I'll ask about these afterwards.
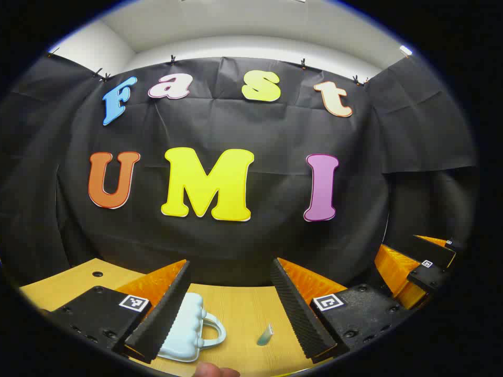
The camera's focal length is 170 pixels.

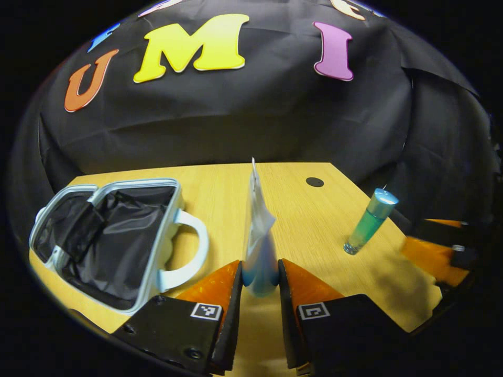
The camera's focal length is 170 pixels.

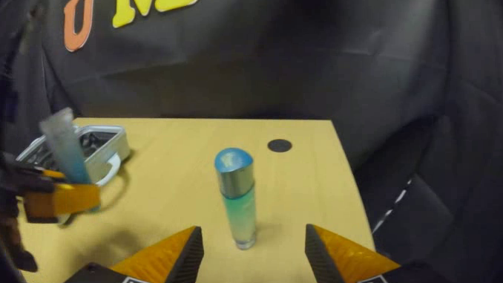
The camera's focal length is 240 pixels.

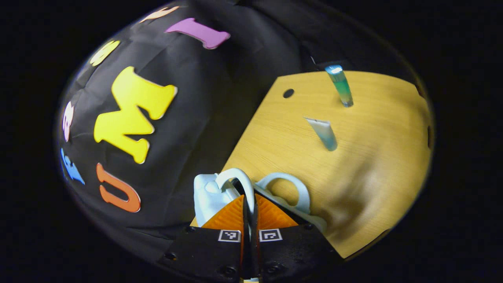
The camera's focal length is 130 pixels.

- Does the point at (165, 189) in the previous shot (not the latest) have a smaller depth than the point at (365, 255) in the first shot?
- Yes
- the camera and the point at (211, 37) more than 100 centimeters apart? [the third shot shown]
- No
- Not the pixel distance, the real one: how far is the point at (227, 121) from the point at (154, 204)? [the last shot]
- 43.4 centimeters
